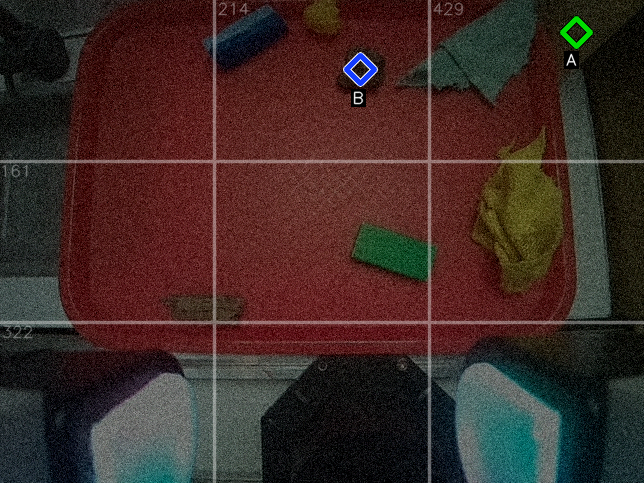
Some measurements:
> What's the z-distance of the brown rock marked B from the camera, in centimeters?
about 29.6 centimetres
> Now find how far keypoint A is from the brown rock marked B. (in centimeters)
about 17.2 centimetres
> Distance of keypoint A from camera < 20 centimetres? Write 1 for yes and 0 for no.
0
